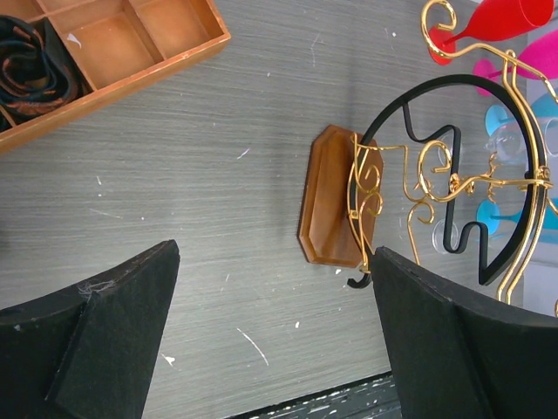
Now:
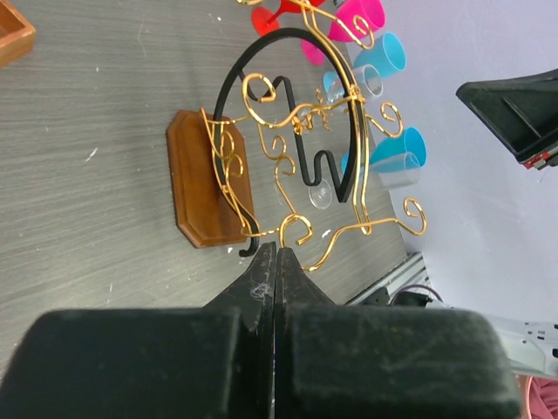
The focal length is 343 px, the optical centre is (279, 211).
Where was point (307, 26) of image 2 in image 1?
[505, 84]
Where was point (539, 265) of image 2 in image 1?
out of view
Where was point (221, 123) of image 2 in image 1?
[367, 148]
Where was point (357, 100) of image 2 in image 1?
[541, 185]
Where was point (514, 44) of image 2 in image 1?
out of view
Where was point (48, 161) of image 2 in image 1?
[208, 153]
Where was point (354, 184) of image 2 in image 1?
[506, 275]
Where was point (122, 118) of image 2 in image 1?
[277, 124]
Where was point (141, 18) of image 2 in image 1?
[319, 28]
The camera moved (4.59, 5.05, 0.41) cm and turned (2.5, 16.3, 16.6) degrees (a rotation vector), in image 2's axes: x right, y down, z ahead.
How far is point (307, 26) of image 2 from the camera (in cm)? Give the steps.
Same point in image 1: (505, 84)
Lens distortion: small
Corrected for the turn = (505, 84) rotated by (-2.5, -16.3, -16.6) degrees = (347, 75)
Disparity in y = 75 − 26 = 49 px
Pixels from centre = 75 − 211 = -136 px
Depth = (focal length × move down − pixels from centre × move ahead) ÷ disparity = (343 × 5.05 − (-136) × 0.41) ÷ 49 = (1732.15 − (-55.76)) ÷ 49 = 1787.91 ÷ 49 = 36.5 cm
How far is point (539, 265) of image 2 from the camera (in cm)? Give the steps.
Same point in image 1: out of view, so can't triangulate
Depth by eye ≈ 74.5 cm
